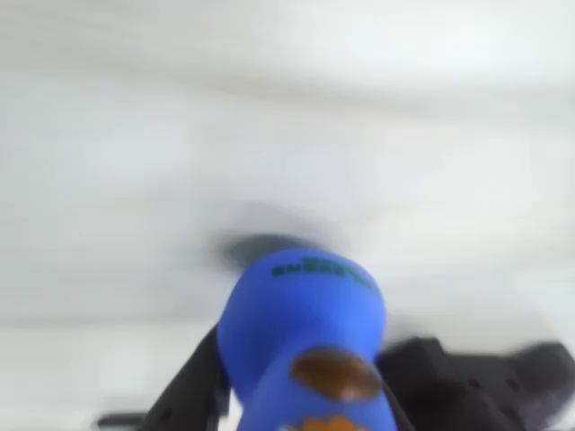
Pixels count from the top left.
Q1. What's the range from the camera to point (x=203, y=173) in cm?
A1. 10.5 centimeters

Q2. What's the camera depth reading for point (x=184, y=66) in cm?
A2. 8.9 centimeters

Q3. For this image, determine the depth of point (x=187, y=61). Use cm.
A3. 8.9 centimeters

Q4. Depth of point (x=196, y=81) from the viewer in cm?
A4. 9.2 centimeters

